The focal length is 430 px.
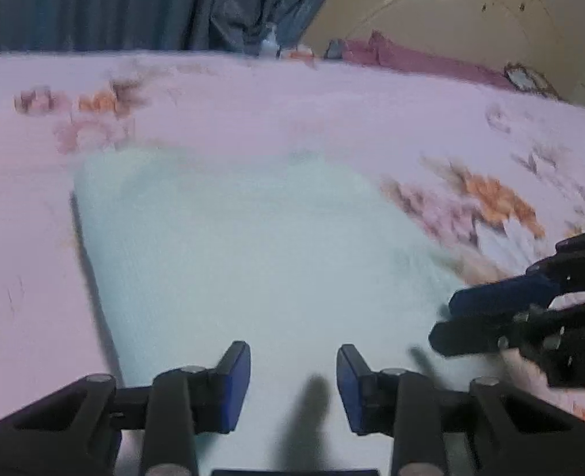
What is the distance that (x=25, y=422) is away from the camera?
7.1 centimetres

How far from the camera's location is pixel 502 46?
6.309 feet

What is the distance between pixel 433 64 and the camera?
1.73m

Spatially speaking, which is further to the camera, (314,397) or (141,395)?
(314,397)

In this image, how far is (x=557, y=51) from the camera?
2039 millimetres

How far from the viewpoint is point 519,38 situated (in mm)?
1909

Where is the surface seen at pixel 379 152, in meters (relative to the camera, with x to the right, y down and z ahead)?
(0.082, -0.082, 0.397)

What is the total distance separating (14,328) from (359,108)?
0.40 metres

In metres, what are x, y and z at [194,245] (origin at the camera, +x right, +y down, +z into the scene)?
(-0.048, 0.004, 0.208)

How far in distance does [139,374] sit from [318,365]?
7.5 centimetres

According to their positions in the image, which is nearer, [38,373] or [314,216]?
[38,373]

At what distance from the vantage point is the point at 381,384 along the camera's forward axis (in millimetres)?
108

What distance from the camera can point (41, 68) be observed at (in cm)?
36.7

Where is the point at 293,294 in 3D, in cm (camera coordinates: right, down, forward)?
(0.1, 2.7, 20.5)

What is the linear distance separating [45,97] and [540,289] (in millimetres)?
399

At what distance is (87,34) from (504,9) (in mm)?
1915

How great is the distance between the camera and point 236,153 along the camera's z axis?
33.3cm

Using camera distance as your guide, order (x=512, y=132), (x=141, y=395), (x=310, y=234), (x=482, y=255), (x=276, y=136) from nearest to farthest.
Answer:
1. (x=141, y=395)
2. (x=310, y=234)
3. (x=482, y=255)
4. (x=276, y=136)
5. (x=512, y=132)

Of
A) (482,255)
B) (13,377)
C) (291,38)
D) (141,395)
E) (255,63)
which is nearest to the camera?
(141,395)

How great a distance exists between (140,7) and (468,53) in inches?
61.04

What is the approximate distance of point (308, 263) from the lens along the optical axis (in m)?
0.22

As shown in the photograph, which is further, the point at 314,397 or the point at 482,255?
the point at 482,255

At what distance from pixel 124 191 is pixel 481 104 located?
588 mm
